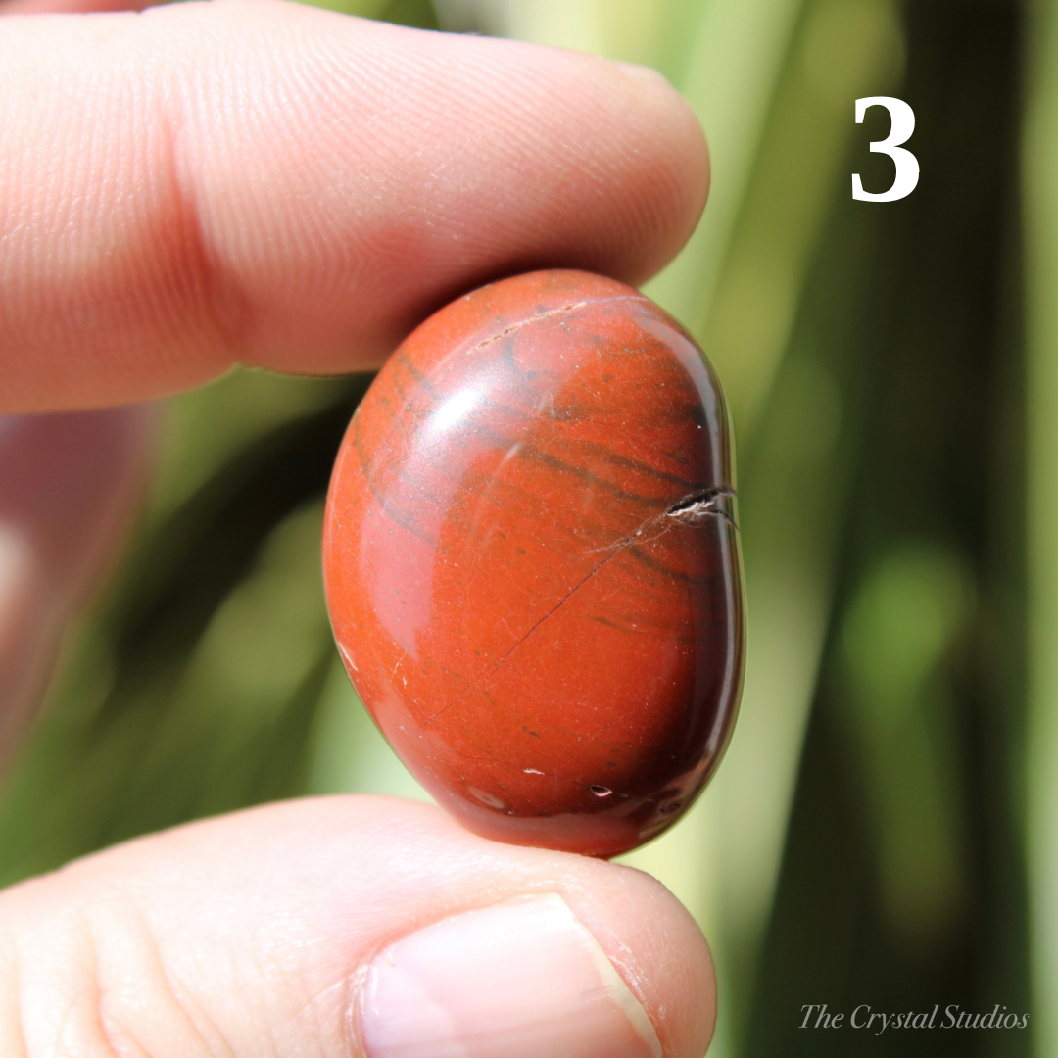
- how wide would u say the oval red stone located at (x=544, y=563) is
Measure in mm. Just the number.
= 21
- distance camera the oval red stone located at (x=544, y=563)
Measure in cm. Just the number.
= 8.0
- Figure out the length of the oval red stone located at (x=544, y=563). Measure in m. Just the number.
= 0.029
